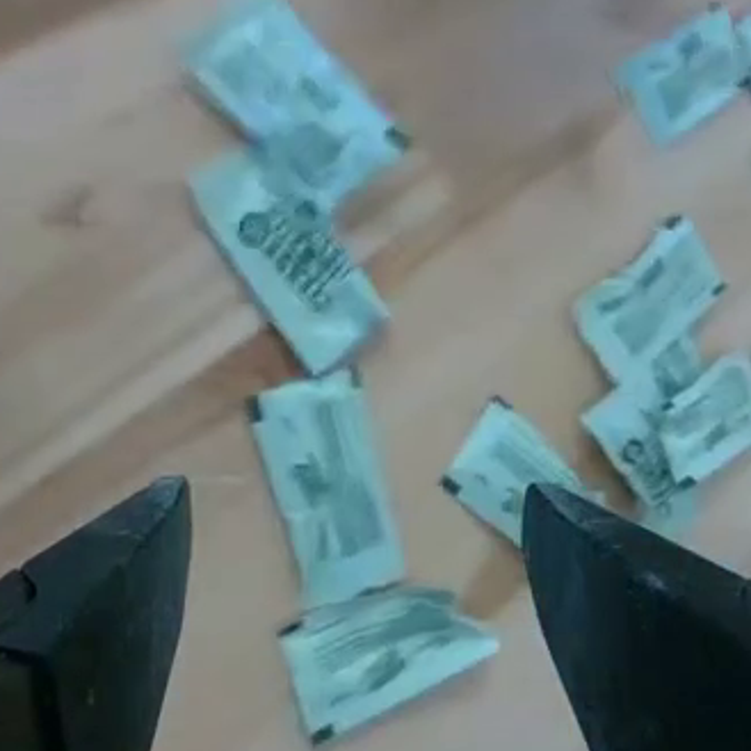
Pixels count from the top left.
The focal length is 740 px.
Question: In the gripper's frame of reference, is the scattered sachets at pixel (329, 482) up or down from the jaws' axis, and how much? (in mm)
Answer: down 39

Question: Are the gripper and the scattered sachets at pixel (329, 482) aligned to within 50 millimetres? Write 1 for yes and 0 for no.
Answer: 1

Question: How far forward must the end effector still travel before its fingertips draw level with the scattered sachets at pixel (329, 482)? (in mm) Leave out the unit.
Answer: 91

